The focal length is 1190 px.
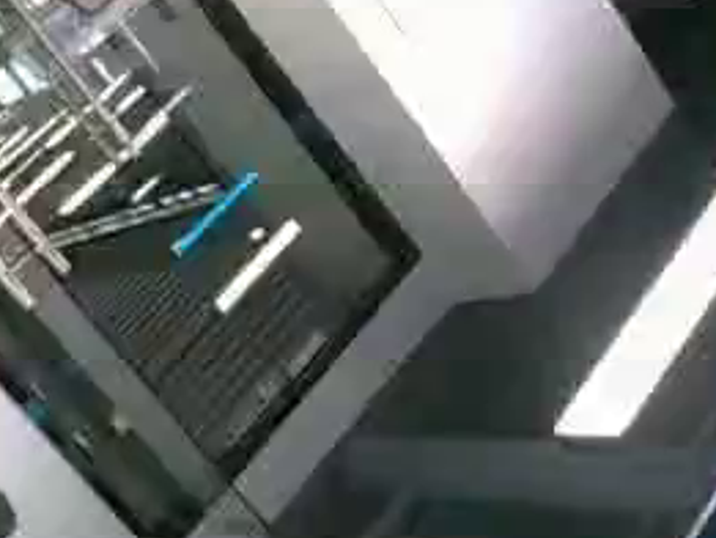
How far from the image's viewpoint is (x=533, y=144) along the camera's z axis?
12.234 feet

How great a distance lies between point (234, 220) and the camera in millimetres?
3817

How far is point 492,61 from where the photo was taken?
364.8cm

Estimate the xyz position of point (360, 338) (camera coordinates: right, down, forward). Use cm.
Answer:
(-0.8, 21.8, 373.7)

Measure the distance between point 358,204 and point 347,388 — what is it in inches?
25.29

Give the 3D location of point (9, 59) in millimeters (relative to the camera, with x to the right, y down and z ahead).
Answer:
(-1078, -649, 3539)

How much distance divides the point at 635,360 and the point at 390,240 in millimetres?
1288

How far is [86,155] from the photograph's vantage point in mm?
3625

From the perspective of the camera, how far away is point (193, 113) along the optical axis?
12.575ft

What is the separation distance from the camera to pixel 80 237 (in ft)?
11.50

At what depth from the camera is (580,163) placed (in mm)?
3840

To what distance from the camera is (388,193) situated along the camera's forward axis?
3806mm

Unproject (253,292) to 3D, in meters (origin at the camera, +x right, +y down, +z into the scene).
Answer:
(-0.346, 0.075, 3.792)

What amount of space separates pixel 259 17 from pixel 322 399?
116.4 cm

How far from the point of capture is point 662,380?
112.45 inches
